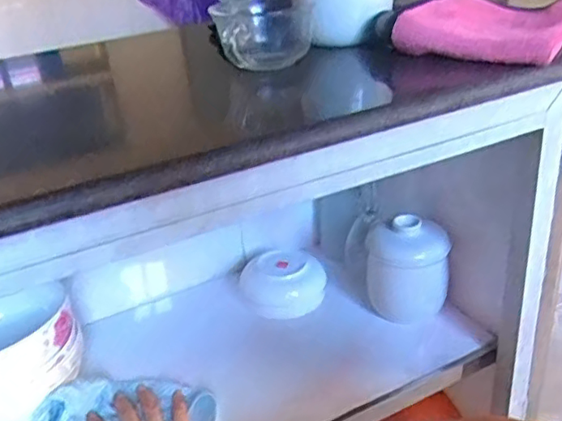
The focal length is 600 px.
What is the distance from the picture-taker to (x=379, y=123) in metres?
0.401

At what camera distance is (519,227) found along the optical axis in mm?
589

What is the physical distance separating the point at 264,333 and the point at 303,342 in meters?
0.051

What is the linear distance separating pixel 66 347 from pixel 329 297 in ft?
1.037

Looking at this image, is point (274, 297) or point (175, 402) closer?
point (175, 402)

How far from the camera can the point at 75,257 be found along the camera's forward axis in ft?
1.181

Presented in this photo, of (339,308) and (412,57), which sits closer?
(412,57)

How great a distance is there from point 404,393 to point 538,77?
13.29 inches

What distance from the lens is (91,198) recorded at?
0.332 meters

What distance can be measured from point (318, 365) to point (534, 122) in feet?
1.237

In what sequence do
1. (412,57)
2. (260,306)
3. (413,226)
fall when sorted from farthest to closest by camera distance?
(260,306) > (413,226) > (412,57)

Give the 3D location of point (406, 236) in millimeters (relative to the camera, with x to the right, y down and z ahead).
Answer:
(141, 29, 675)

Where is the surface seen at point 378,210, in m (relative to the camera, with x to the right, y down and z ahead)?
(0.125, 0.001, 0.774)

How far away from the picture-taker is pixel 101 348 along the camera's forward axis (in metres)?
0.733

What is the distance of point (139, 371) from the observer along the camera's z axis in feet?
2.412

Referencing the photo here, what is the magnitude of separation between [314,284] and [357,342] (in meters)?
0.090

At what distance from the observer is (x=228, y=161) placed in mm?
359

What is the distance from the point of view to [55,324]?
0.592m

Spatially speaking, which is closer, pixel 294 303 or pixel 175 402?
pixel 175 402

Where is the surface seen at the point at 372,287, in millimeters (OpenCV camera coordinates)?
(109, 91, 715)

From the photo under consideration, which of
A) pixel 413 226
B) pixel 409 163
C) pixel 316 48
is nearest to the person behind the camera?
pixel 409 163

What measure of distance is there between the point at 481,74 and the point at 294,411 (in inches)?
17.10

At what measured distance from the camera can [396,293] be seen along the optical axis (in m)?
0.692
